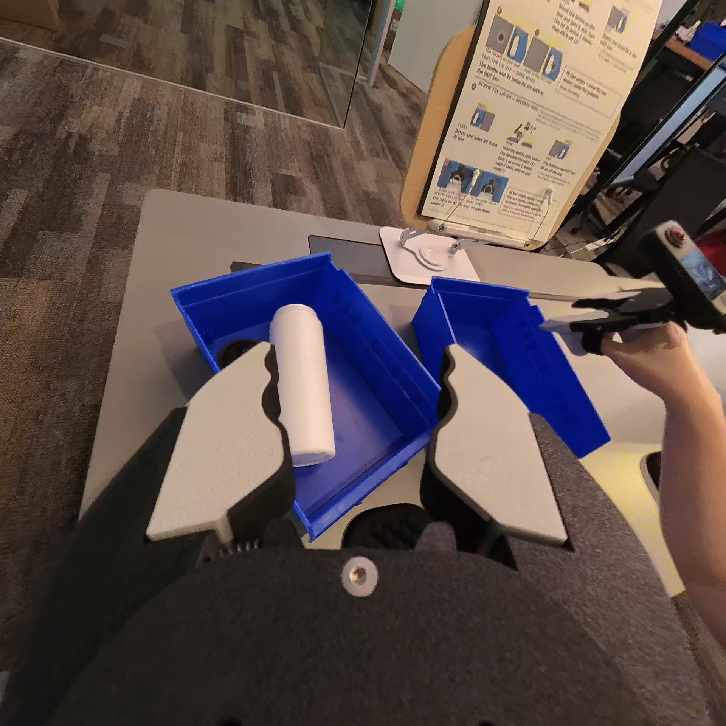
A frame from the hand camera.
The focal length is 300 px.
From the camera's point of view, which is nearer: the instruction board at [522, 114] or the table at [130, 353]? the table
Which one is deeper in the image, the white bottle at [303, 385] or the spot at pixel [481, 203]? the spot at pixel [481, 203]
What distance separates the spot at pixel [28, 374] from the camera? Answer in centimetres. approximately 95.1 centimetres
what's the gap in depth from the spot at pixel [678, 185] to the spot at pixel [241, 163]
Answer in centimetres. approximately 66.6 centimetres
